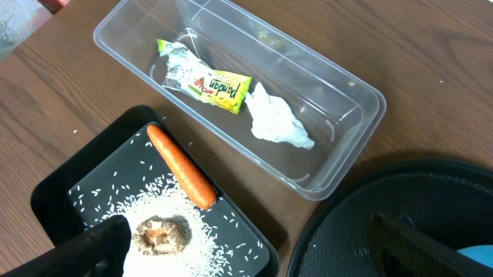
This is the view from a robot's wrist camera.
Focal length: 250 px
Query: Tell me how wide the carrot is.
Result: 2.7 centimetres.
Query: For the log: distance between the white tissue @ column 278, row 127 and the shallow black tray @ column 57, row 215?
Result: 31.1 centimetres.
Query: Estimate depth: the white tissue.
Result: 31.8 centimetres.
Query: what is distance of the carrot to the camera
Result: 31.1 centimetres.
